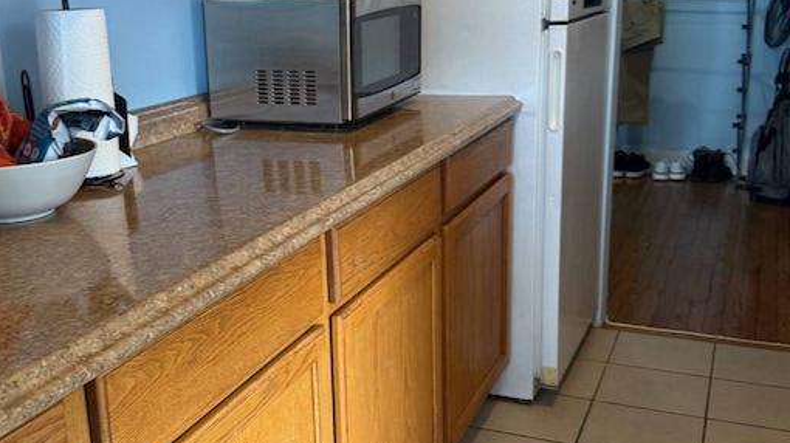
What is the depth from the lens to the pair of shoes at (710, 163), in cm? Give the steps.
Edge pixels: (689, 175), (733, 175)
Actual size across the view ≈ 23.2 cm
Apparent size = 733 - 689 = 44 px
Focal length ≈ 950 px
Depth = focal length * actual size / apparent size = 950 * 23.2 / 44 = 500.9 cm
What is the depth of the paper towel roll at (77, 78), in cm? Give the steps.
Edge pixels: (70, 8), (89, 180)
Actual size across the view ≈ 29.1 cm
Apparent size = sqrt((89 - 70)^2 + (180 - 8)^2) = 173 px
Depth = focal length * actual size / apparent size = 950 * 29.1 / 173 = 159.8 cm
